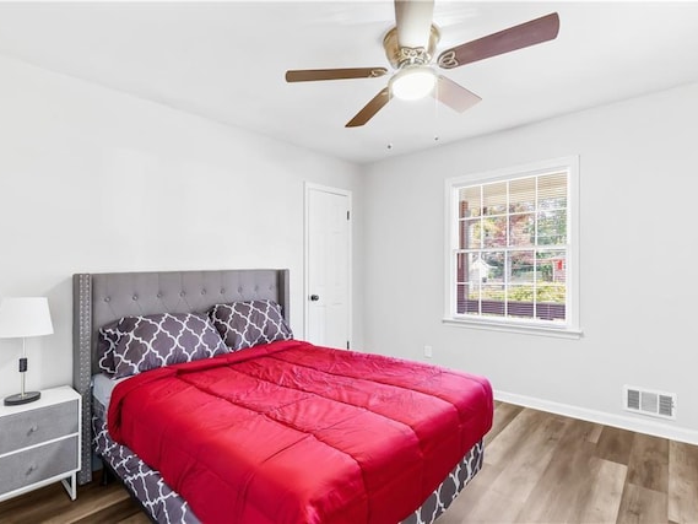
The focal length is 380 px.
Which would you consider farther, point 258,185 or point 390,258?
point 390,258

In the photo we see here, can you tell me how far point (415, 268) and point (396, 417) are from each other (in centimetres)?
279

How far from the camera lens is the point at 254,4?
6.01 feet

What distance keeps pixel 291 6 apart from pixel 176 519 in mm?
2399

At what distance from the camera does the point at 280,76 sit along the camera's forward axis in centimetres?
254

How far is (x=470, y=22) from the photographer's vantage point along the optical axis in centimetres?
201

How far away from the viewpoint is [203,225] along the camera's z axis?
318cm

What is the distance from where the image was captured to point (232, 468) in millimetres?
1339

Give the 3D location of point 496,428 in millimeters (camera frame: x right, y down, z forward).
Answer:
(1172, 1334, 3067)

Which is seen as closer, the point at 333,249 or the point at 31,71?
the point at 31,71

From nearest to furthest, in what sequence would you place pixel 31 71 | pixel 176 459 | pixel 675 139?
pixel 176 459 < pixel 31 71 < pixel 675 139

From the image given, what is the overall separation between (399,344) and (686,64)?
3.38 meters

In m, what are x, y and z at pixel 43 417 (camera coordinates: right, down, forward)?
(-1.68, 0.85, 2.01)

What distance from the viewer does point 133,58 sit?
2.27 meters

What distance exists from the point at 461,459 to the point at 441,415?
17.2 inches

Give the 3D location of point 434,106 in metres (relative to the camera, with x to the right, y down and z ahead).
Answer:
(0.69, -1.26, 3.08)

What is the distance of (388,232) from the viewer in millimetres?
4608

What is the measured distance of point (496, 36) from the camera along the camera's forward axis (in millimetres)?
1654

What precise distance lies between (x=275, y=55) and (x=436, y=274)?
274 cm

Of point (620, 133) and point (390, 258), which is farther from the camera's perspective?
point (390, 258)

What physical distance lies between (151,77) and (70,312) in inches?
65.2

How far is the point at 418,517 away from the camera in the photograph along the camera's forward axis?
1663 mm

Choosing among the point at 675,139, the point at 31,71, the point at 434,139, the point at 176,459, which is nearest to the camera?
the point at 176,459
